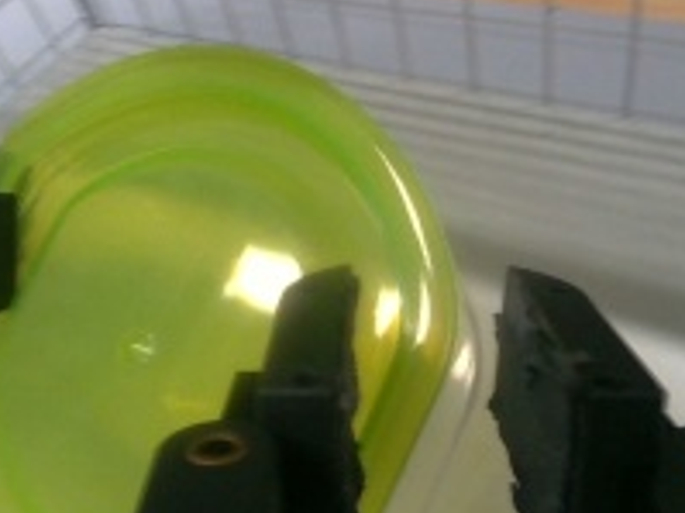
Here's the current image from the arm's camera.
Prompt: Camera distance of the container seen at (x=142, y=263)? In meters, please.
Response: Approximately 0.149 m.

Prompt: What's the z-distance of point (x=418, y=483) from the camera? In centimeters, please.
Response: Maybe 16.7 cm.

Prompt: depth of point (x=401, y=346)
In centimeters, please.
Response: 11.5 cm or so.

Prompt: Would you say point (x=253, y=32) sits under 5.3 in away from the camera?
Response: nope

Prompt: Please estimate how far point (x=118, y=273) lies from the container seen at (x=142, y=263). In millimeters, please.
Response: roughly 5 mm

